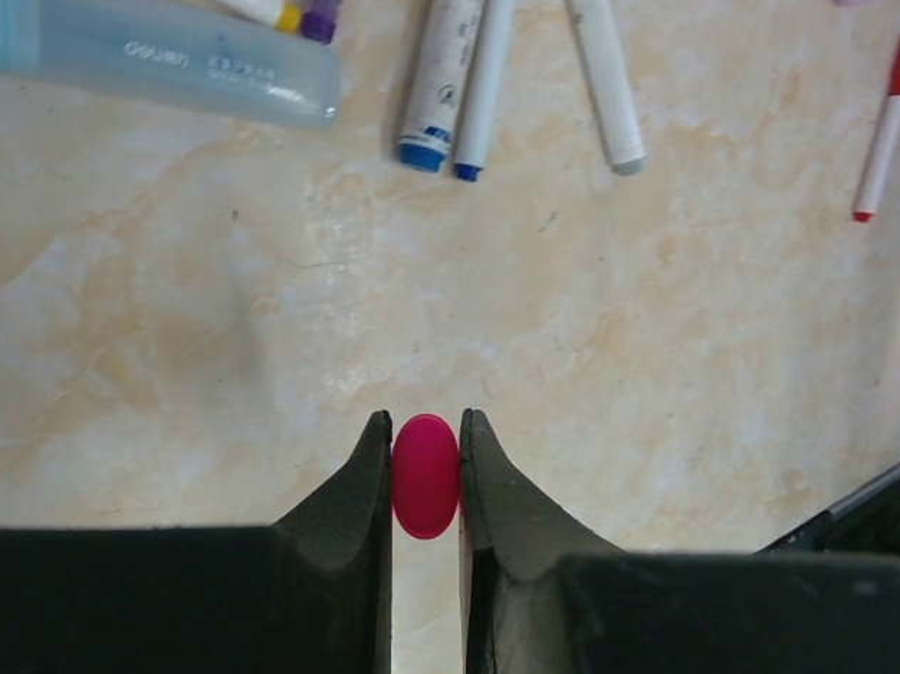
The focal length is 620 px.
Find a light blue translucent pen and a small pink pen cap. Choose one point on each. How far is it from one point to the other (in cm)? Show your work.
Light blue translucent pen: at (101, 58), depth ~ 14.0 cm
Small pink pen cap: at (426, 482), depth ~ 12.8 cm
Offset in the image plane ~ 12.0 cm
Depth offset = 14.0 - 12.8 = 1.2 cm
Total distance = sqrt(offset in the image plane**2 + depth offset**2) = sqrt(12.0**2 + 1.2**2) = 12.1 cm
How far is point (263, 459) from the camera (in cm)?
20.1
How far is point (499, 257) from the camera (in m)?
0.233
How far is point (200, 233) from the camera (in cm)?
17.5
